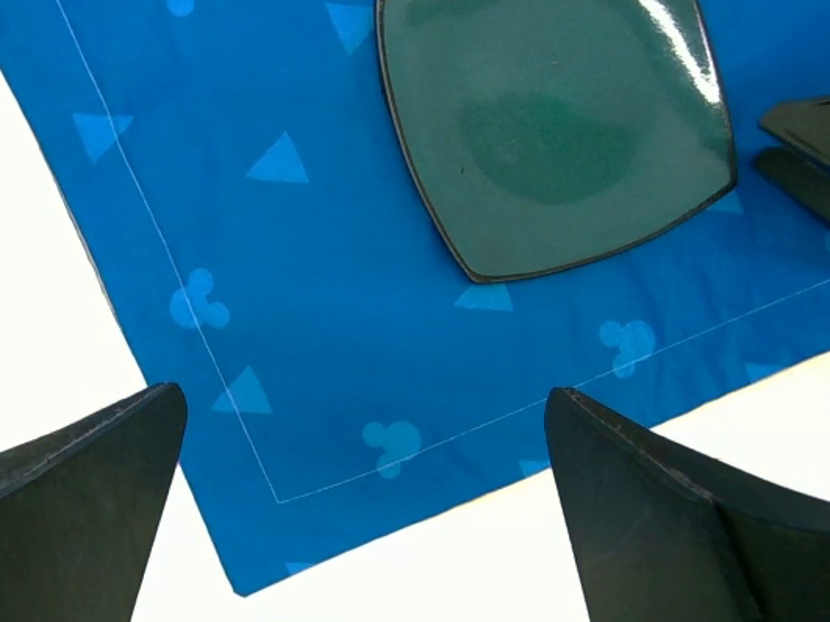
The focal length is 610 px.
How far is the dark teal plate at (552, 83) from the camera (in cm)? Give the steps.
True size ≈ 18.3 cm
Edges: (401, 138), (709, 45)
Apparent size = sqrt((709 - 401)^2 + (138 - 45)^2) = 322 px
Depth = focal length * true size / apparent size = 610 * 18.3 / 322 = 34.7 cm
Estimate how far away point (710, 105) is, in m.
0.345
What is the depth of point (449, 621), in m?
0.382
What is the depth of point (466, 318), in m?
0.362
